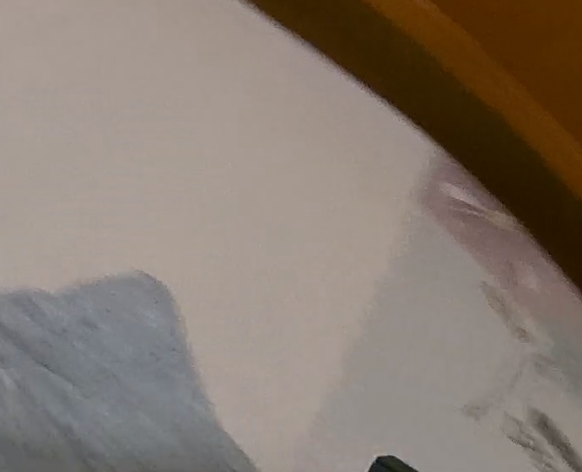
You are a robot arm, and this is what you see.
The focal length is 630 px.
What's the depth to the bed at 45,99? around 25.5 cm
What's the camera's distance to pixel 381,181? around 36.7 cm
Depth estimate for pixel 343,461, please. around 22.9 cm
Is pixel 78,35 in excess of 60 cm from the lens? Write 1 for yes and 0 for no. 0
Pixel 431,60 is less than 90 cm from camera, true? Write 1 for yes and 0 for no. 1
